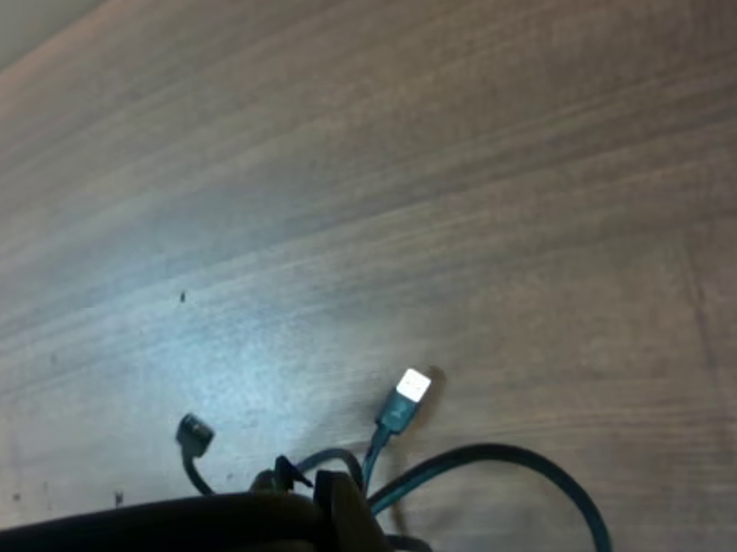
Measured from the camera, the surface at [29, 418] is 16.0 inches away.
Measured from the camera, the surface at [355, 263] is 12.6 inches away.
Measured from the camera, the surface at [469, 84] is 12.1 inches away.
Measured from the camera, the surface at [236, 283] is 13.7 inches away.
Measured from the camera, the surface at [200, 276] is 14.2 inches away.
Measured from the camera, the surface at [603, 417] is 10.4 inches away.
